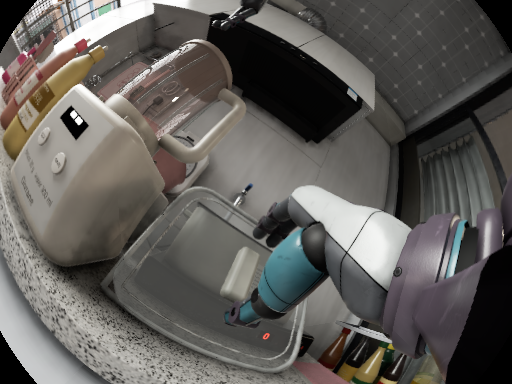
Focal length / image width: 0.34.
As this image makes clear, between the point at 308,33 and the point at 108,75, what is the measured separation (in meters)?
1.178

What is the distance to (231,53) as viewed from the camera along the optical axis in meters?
0.641

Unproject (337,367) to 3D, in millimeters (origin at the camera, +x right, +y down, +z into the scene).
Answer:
(403, 869, 484)

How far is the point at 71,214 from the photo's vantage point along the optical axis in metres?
0.092

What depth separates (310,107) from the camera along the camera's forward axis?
27.83 inches

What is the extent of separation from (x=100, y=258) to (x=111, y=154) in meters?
0.148

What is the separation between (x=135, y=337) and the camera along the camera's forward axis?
0.310 ft

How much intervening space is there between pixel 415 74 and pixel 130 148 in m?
1.719

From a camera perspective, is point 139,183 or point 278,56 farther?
point 278,56

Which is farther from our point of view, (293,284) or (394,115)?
(394,115)

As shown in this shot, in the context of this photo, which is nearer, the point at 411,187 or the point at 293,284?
the point at 293,284

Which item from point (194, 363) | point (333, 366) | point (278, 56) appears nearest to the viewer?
point (194, 363)

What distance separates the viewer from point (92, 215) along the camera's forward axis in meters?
0.113

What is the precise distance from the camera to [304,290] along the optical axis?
0.089 metres

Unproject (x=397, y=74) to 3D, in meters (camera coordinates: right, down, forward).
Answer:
(1.123, -0.933, 0.841)

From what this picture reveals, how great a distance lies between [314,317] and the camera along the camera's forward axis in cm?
62.4

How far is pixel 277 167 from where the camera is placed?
75.3 cm

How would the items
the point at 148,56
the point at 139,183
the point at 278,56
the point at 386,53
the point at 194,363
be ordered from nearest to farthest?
the point at 194,363, the point at 139,183, the point at 278,56, the point at 148,56, the point at 386,53

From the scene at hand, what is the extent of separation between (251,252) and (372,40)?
159.3cm

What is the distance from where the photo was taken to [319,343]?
59.2 centimetres

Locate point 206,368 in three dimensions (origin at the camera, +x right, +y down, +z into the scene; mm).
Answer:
(-51, 182, 110)

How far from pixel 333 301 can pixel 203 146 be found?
86.1 cm

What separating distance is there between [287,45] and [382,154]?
3.525 ft
